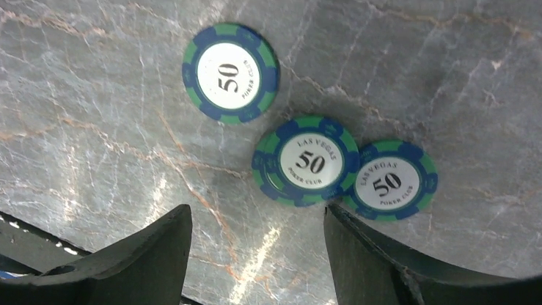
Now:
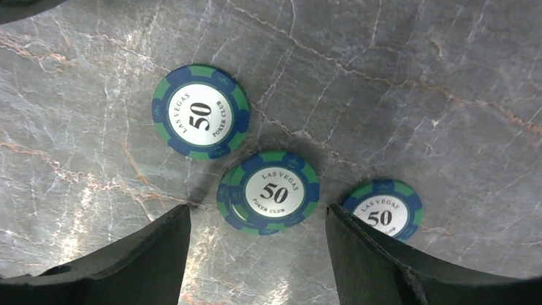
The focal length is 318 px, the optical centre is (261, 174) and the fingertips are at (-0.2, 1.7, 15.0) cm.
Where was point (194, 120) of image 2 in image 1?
[223, 82]
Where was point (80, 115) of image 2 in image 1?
[121, 87]
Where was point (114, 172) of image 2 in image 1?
[154, 142]
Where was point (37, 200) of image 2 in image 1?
[93, 171]
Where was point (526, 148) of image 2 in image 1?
out of view
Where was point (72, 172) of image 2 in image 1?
[119, 143]
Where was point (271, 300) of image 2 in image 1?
[313, 276]
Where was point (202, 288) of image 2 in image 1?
[243, 260]
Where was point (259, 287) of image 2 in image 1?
[301, 262]
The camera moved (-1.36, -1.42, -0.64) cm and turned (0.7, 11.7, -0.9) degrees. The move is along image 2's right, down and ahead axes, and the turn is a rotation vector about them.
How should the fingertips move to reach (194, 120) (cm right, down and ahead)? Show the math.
In image 1: (223, 82)
Lens distortion: small
With the camera's turn undone = (223, 82) rotated by (-0.7, -11.7, 0.9) degrees = (156, 81)
Shift in y = 81 - 120 = -39 px
Pixels from centre = 81 - 174 = -93 px
Depth = (focal length * move down - pixels from centre * move ahead) / shift = (318 * (-1.42) - (-93) * (-0.64)) / (-39) = (-451.56 - 59.52) / (-39) = -511.08 / (-39) = 13.1 cm
Right of the camera = (x - centre x) * depth / focal length = (194 - 261) * 13.1 / 318 = -2.8 cm
Down from the camera = (y - centre y) * depth / focal length = (120 - 174) * 13.1 / 318 = -2.2 cm
Offset = (right, down, depth) - fingertips = (-2.8, -2.2, 13.1) - (-0.2, 1.7, 15.0) = (-2.6, -3.9, -1.9) cm
If I closed now, would that point be between the fingertips? no
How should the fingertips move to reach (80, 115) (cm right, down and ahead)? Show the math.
In image 1: (121, 87)
Lens distortion: small
With the camera's turn undone = (121, 87) rotated by (-0.7, -11.7, 0.9) degrees = (37, 78)
Shift in x = 37 - 80 = -43 px
Pixels from centre = 37 - 261 = -224 px
Depth = (focal length * move right - pixels from centre * move ahead) / shift = (318 * (-1.36) - (-224) * (-0.64)) / (-43) = (-432.48 - 143.36) / (-43) = -575.84 / (-43) = 13.4 cm
Right of the camera = (x - centre x) * depth / focal length = (80 - 261) * 13.4 / 318 = -7.6 cm
Down from the camera = (y - centre y) * depth / focal length = (115 - 174) * 13.4 / 318 = -2.5 cm
Offset = (right, down, depth) - fingertips = (-7.6, -2.5, 13.4) - (-0.2, 1.7, 15.0) = (-7.4, -4.2, -1.6) cm
If I closed now, would that point be between the fingertips? no
